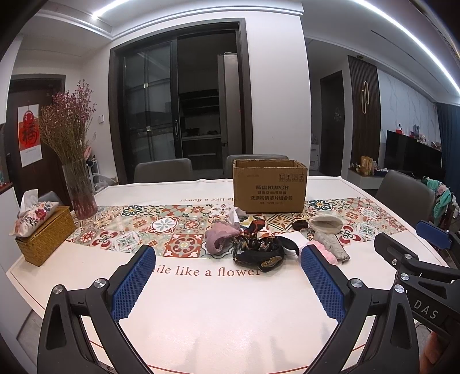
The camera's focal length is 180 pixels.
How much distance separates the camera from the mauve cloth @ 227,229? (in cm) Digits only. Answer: 45.5
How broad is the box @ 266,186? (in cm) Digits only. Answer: 23.1
